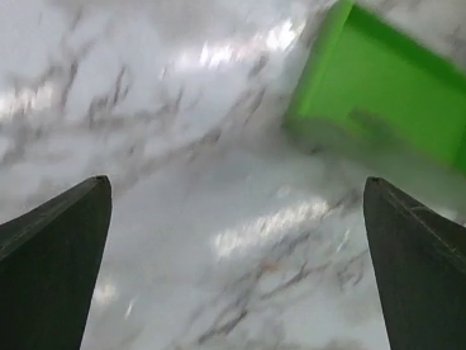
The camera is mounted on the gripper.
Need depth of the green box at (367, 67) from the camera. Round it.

31 centimetres

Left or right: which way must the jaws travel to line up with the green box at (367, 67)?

right

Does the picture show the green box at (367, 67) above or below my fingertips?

above

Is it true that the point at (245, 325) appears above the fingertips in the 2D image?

no

